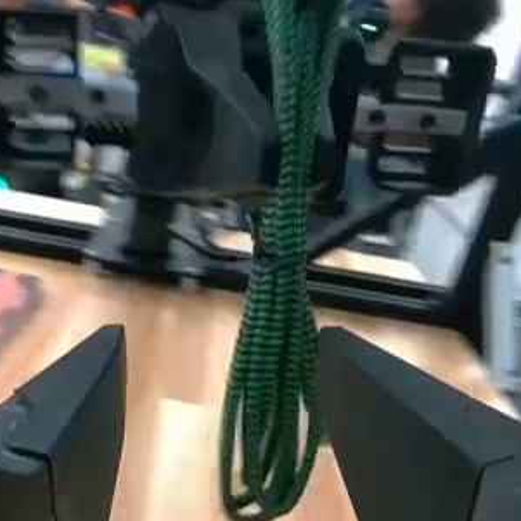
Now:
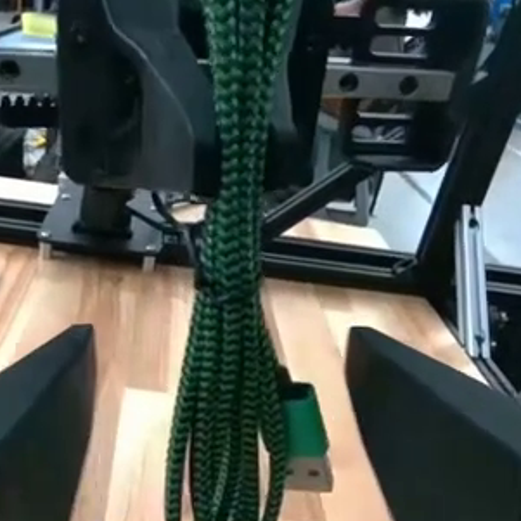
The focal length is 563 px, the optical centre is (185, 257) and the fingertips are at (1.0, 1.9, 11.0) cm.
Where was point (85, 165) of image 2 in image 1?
[159, 174]
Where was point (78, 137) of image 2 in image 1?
[154, 152]
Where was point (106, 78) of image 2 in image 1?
[179, 105]
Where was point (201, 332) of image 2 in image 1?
[258, 296]
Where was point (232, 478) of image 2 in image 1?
[277, 432]
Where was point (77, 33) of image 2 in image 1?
[156, 69]
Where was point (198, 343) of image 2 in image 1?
[254, 306]
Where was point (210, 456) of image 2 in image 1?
[258, 412]
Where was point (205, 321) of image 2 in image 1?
[260, 287]
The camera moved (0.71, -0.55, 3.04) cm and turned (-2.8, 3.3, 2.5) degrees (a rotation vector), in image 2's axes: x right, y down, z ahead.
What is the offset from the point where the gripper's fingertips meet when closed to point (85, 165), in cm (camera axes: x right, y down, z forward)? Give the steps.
Same point in image 1: (159, 174)
Lens distortion: small
With the camera's turn undone = (159, 174) rotated by (2.8, -3.3, -2.5) degrees = (122, 147)
Disparity in x = 122 - 85 = 37 px
Pixels from centre = 122 - 185 = -63 px
Depth = (focal length * move right - pixels from centre * move ahead) / disparity = (563 * 0.71 - (-63) * 3.04) / 37 = (399.73 - (-191.52)) / 37 = 591.25 / 37 = 16.0 cm
Right of the camera = (x - centre x) * depth / focal length = (85 - 185) * 16.0 / 563 = -2.8 cm
Down from the camera = (y - centre y) * depth / focal length = (165 - 257) * 16.0 / 563 = -2.6 cm
From the fingertips = (right, down, depth) - fingertips = (-2.8, -2.6, 16.0) - (1.0, 1.9, 11.0) = (-3.8, -4.5, 5.0) cm
Between the fingers? no
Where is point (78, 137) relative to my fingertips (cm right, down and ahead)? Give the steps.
Same point in image 1: (154, 152)
Lens distortion: small
With the camera's turn undone = (154, 152) rotated by (2.8, -3.3, -2.5) degrees = (116, 125)
Disparity in x = 116 - 78 = 38 px
Pixels from centre = 116 - 185 = -69 px
Depth = (focal length * move right - pixels from centre * move ahead) / disparity = (563 * 0.71 - (-69) * 3.04) / 38 = (399.73 - (-209.76)) / 38 = 609.49 / 38 = 16.0 cm
Right of the camera = (x - centre x) * depth / focal length = (78 - 185) * 16.0 / 563 = -3.0 cm
Down from the camera = (y - centre y) * depth / focal length = (137 - 257) * 16.0 / 563 = -3.4 cm
From the fingertips = (right, down, depth) - fingertips = (-3.0, -3.4, 16.0) - (1.0, 1.9, 11.0) = (-4.0, -5.3, 5.0) cm
Between the fingers? no
